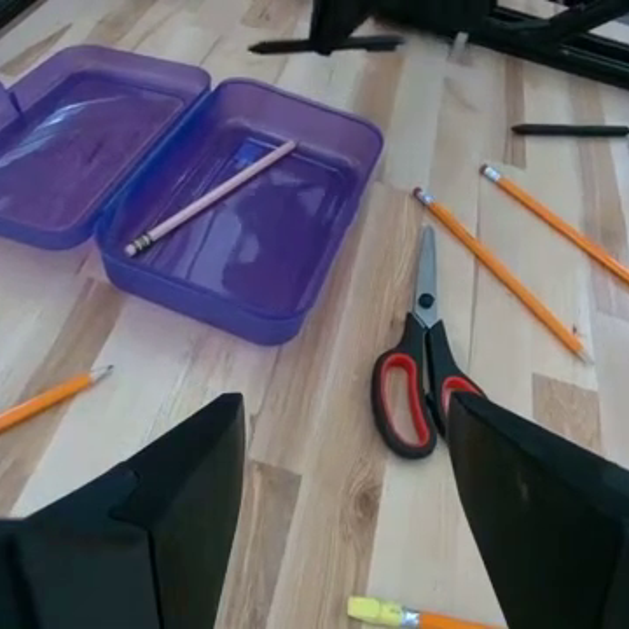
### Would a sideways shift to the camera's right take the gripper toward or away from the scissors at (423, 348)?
toward

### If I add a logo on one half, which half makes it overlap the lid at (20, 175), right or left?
left

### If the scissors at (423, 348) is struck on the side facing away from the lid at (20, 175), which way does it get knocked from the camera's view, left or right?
left

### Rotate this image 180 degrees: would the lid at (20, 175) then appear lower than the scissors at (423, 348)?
yes

